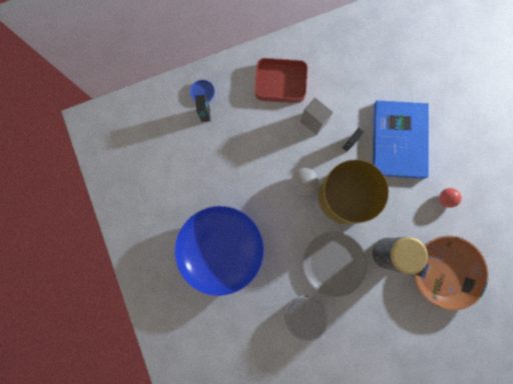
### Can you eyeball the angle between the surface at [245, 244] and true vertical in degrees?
65

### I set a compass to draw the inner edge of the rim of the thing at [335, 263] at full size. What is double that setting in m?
0.129

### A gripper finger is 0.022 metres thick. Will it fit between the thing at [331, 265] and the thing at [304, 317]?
No.

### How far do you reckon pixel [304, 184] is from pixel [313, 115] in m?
0.139

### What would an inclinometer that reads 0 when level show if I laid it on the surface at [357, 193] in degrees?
0

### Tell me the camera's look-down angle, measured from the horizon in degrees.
82

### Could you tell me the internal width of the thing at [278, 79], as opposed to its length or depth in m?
0.086

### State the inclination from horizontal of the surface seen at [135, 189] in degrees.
0

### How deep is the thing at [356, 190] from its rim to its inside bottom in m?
0.087

